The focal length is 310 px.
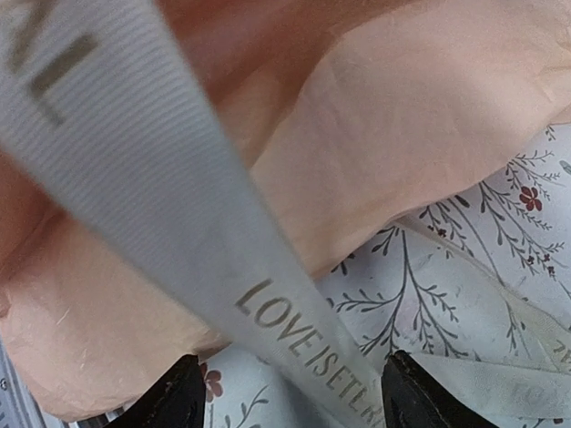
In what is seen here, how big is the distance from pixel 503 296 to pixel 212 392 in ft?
0.464

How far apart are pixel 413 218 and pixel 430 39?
8.1 centimetres

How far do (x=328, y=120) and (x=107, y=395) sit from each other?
146 millimetres

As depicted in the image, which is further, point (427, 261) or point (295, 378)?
point (427, 261)

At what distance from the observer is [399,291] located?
0.126m

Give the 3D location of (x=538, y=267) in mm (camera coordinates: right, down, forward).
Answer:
(119, 26, 111)

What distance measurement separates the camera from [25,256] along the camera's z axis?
13.2 cm

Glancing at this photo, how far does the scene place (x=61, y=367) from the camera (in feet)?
0.377

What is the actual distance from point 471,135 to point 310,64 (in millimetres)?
55

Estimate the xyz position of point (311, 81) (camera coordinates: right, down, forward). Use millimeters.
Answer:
(8, -40, 87)

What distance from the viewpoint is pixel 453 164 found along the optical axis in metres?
0.083

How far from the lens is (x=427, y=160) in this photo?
0.272 feet

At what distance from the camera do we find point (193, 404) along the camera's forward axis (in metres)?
0.084

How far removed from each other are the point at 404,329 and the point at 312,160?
3.31 inches

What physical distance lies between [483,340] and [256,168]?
4.63 inches

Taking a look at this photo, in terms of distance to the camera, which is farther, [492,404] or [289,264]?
[492,404]

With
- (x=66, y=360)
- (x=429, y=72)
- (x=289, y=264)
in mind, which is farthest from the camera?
(x=66, y=360)

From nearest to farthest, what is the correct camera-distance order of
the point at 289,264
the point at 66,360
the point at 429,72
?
the point at 289,264
the point at 429,72
the point at 66,360

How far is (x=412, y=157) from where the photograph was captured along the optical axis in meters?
0.083

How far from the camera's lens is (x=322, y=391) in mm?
91

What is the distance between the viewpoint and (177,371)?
0.079m

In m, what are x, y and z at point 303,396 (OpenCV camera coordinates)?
(0.008, 0.079, 0.119)

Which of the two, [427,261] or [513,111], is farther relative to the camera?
[427,261]
